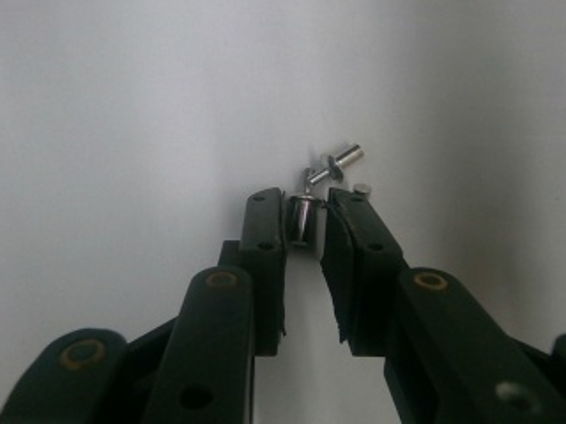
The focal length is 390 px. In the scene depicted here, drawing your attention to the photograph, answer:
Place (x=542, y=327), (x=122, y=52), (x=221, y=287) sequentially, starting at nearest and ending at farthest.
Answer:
(x=221, y=287), (x=122, y=52), (x=542, y=327)

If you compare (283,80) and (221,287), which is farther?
(283,80)

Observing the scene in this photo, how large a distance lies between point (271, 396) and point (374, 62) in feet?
0.339

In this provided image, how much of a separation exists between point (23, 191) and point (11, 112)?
0.021 meters

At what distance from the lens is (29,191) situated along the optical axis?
10.3 cm

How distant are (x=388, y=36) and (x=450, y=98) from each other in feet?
0.082

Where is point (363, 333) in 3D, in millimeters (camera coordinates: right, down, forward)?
(16, 24, 76)

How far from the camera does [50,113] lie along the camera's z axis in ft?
0.330

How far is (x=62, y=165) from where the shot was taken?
0.337 ft

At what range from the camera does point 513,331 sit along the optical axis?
12.3cm

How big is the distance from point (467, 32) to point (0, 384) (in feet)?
0.552

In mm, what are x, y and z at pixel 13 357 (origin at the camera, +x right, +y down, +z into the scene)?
(-78, 42, 108)

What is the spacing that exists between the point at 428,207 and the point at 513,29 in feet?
0.183

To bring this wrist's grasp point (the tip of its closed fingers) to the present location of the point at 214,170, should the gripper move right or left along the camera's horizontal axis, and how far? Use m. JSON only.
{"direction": "left", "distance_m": 0.025}

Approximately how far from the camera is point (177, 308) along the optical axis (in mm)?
111

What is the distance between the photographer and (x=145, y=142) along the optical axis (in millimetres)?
104

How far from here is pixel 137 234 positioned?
10.7 centimetres

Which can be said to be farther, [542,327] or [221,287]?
[542,327]

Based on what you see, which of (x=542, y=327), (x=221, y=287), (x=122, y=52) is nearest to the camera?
(x=221, y=287)

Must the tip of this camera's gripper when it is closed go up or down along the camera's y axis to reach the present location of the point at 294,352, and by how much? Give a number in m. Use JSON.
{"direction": "down", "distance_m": 0.036}

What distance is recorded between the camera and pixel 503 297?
12.1 cm

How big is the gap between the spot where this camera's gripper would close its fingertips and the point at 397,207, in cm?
2.9

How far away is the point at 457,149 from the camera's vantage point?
113 mm

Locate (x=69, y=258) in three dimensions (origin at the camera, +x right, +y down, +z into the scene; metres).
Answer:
(-0.060, 0.013, 0.106)

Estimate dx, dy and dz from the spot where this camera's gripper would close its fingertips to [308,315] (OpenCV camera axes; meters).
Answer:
(0.002, 0.025, 0.003)

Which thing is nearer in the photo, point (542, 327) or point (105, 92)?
point (105, 92)

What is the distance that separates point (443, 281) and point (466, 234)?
5.7 centimetres
